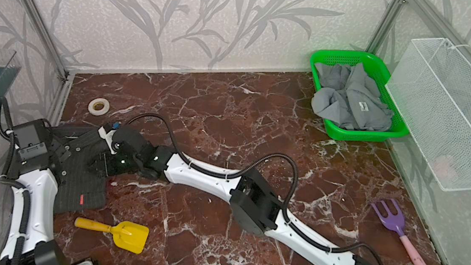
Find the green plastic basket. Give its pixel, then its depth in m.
(355, 102), 1.048 m
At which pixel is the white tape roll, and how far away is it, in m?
(99, 106), 1.142 m
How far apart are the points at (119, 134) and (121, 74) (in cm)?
53.0
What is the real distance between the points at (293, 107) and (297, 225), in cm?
54.9
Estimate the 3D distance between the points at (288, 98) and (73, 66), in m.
0.865
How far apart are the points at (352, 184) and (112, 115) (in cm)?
82.3
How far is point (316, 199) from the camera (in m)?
0.921
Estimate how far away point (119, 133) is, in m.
0.765
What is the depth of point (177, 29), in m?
1.144
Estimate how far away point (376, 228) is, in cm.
86.8
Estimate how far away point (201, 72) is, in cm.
125.9
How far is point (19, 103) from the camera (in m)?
1.008
